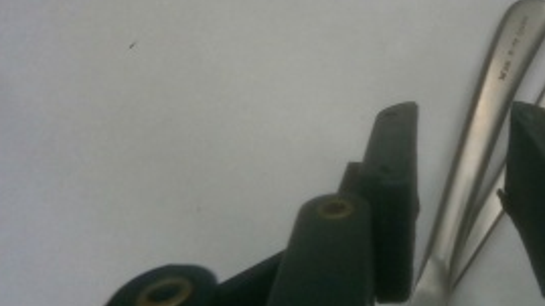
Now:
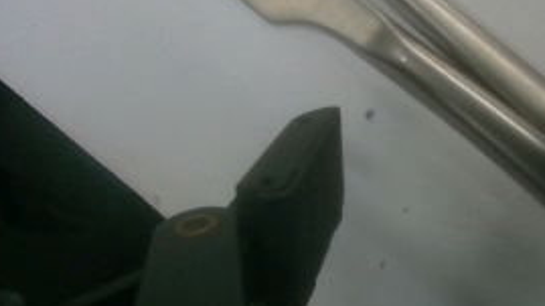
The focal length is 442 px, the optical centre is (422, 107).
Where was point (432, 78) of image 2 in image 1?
out of view
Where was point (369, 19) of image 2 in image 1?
out of view
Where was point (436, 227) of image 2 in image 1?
out of view
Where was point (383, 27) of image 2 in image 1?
out of view
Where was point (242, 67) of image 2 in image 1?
out of view
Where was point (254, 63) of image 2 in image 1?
out of view
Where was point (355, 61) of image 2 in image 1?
out of view
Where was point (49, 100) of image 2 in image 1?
out of view
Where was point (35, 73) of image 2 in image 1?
out of view
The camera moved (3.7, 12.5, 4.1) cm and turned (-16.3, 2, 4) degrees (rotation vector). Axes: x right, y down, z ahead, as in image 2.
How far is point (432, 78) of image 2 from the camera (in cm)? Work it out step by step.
Match in image 1: out of view, so can't triangulate
Depth ≈ 12.0 cm
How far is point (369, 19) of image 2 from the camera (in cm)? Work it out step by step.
Match in image 1: out of view, so can't triangulate
Depth ≈ 12.0 cm
